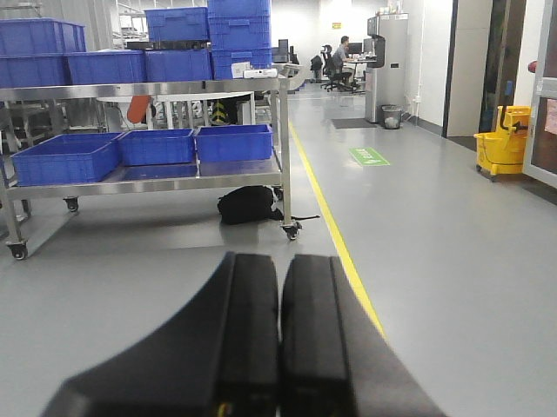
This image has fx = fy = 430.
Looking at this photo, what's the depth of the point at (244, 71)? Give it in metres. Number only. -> 2.124
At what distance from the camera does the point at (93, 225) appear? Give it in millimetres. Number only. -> 2520
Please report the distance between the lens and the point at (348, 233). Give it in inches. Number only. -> 91.8
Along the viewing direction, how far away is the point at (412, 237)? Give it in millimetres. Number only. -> 2262
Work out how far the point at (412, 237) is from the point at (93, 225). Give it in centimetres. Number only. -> 178.8
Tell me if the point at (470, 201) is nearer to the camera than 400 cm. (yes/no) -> yes
